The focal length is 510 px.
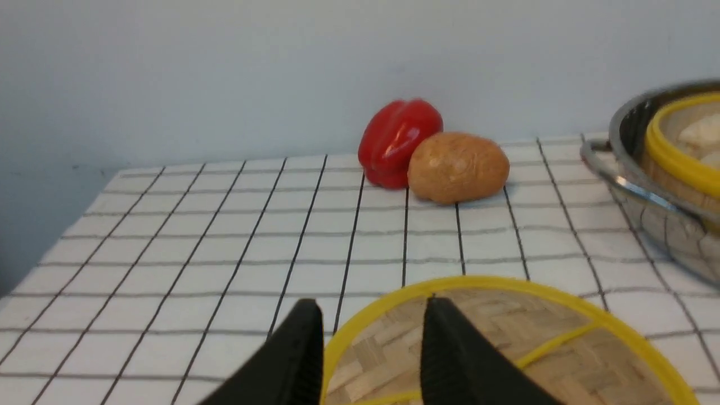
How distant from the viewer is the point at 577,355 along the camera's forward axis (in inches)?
11.44

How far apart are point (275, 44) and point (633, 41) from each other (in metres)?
0.35

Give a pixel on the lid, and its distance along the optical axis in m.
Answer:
(534, 338), 0.301 m

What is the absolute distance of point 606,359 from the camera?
0.29m

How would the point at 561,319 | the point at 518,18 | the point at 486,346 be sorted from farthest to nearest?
the point at 518,18, the point at 561,319, the point at 486,346

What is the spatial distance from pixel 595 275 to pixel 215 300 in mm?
278

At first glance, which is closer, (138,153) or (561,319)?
(561,319)

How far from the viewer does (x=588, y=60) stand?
0.51 metres

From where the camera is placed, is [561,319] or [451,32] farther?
[451,32]

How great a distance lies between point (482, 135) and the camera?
0.56 metres

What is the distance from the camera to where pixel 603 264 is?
37.4 centimetres

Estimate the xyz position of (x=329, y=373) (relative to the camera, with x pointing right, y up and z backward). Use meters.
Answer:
(-0.020, -0.098, -0.302)

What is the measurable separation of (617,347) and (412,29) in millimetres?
338

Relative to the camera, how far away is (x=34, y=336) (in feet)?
1.18

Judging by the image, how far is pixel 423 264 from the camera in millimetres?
394

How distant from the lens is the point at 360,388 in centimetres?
28.8

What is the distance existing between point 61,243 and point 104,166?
144mm

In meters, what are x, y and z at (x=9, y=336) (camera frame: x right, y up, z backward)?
(-0.250, -0.091, -0.360)
